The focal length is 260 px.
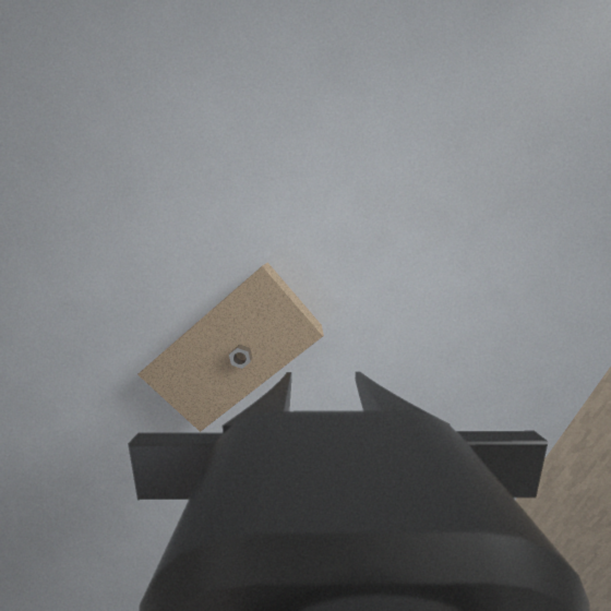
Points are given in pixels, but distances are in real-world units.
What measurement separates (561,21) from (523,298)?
0.210 m

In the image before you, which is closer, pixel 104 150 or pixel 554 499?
pixel 104 150

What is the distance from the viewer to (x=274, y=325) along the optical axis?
0.213 metres

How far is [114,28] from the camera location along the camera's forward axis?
191 millimetres

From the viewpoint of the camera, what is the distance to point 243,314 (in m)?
0.210

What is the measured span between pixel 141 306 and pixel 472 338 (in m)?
0.318

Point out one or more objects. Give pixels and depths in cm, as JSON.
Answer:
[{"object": "box", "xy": [210, 344], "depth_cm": 21.6}, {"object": "nut", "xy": [239, 361], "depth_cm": 21.6}]

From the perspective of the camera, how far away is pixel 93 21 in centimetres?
18.9

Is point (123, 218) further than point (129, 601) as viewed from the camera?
No

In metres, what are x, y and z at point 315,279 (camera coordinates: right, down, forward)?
(0.009, -0.023, 0.235)

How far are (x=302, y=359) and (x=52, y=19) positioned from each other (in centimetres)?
32.8

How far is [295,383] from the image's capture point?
26.0 centimetres

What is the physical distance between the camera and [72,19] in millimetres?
189

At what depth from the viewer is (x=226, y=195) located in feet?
0.716

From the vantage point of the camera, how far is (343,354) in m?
0.253

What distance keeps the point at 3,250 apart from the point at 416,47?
1.252 ft

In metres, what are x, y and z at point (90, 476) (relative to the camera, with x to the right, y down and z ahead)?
(-0.240, 0.190, 0.286)
